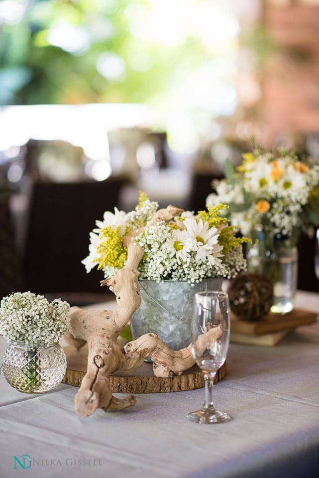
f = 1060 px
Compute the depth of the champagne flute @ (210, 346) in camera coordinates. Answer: 5.2 feet
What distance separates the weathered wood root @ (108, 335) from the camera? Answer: 5.7 feet
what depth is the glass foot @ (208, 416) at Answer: 5.3 feet
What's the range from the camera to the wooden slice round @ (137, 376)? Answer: 5.8 feet
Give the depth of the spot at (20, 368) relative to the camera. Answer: 5.5 feet
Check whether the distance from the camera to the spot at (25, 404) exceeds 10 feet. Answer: no
